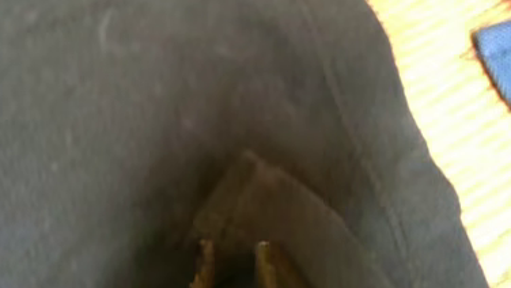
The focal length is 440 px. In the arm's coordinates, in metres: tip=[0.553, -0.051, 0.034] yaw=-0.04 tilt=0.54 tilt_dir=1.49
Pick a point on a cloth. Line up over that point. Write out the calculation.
Cloth: pixel (147, 40)
Spot straight below the gripper: (229, 232)
Gap right in the image ≈ -0.026 m
Gap up in the image ≈ 0.058 m
Image right, in the arm's axes = (cos(yaw), sin(yaw)) = (cos(-0.04), sin(-0.04)) = (0.999, -0.040)
Image up, in the arm's axes = (-sin(yaw), cos(yaw)) = (0.040, 0.999)
Move = gap right · image right + gap up · image up = -0.026 · (0.999, -0.040) + 0.058 · (0.040, 0.999) = (-0.024, 0.059) m
New position = tip + move = (0.553, -0.051) + (-0.024, 0.059) = (0.529, 0.008) m
Distance to move = √((-0.024)² + 0.059²) = 0.064 m
Lined up before the move (within 0.02 m)? 0.064 ≥ 0.02, so no
